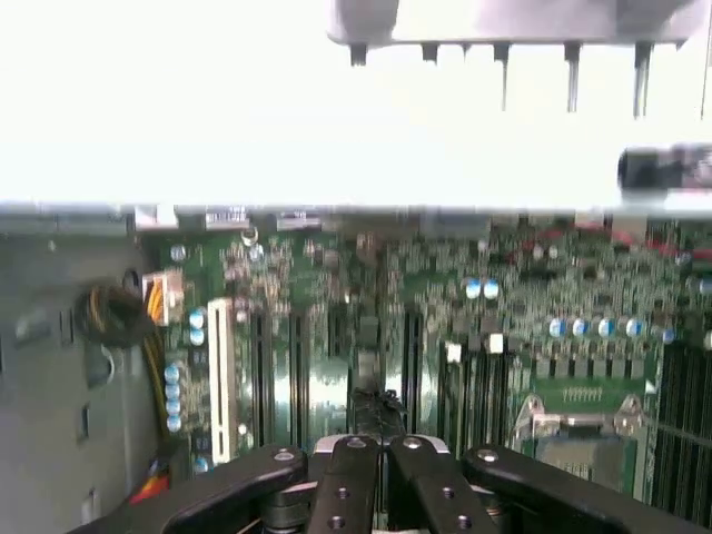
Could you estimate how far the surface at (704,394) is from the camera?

It's 239 millimetres away.

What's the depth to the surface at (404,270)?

It's roughly 234 millimetres from the lens.

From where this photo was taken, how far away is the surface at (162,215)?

Approximately 123 millimetres.

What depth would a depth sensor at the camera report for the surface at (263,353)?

I'd say 237 millimetres.

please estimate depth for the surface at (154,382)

It's about 235 millimetres away.

